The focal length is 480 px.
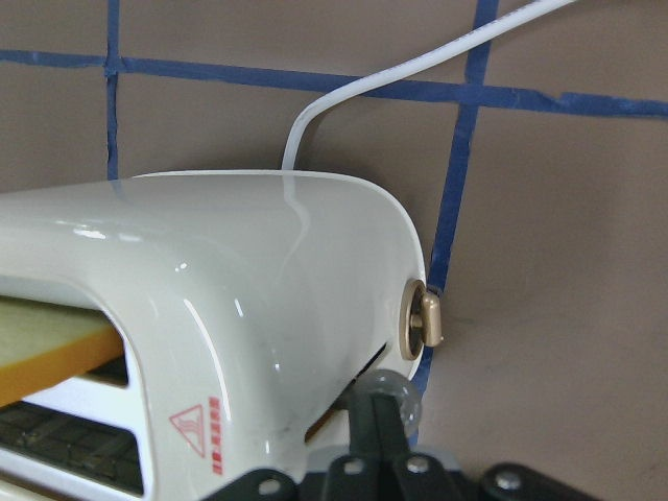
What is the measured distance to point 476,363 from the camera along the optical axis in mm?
268

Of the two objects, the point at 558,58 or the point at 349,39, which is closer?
the point at 558,58

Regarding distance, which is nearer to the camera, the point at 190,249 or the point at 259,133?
the point at 190,249

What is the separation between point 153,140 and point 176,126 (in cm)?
2.2

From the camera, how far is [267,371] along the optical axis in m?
0.134

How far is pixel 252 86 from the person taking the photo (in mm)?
289

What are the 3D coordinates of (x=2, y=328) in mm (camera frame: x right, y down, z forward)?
(-114, 27, 162)

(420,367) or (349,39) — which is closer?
(349,39)

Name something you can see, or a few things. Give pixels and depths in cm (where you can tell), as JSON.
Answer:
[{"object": "beige dial", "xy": [424, 319], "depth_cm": 22.5}, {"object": "clear lever knob", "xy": [405, 395]}]

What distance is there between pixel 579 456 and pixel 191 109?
304 mm

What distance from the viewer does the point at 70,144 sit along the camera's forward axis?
0.358 m

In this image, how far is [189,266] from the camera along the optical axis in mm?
136

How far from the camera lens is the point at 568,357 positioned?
0.813ft

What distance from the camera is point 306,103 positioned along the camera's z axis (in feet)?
0.912

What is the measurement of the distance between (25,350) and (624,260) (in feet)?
0.813

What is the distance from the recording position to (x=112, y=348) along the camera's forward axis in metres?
0.164

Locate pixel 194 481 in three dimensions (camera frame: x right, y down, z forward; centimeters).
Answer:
(-4.3, 6.9, 14.3)

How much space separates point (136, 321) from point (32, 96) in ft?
1.038
